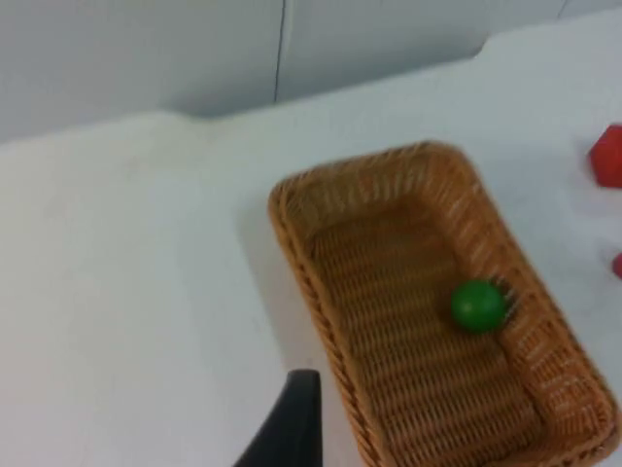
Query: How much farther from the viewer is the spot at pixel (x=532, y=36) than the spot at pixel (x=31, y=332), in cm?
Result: ~33.2 centimeters
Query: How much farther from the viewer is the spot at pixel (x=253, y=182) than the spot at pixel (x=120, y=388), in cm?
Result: ~13.9 centimeters
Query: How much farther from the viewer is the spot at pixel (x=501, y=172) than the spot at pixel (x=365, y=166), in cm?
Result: ~10.3 centimeters
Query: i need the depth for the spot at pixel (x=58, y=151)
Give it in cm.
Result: ~60.8 centimeters
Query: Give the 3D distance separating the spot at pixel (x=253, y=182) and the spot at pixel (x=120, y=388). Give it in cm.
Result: ~24.3 centimeters
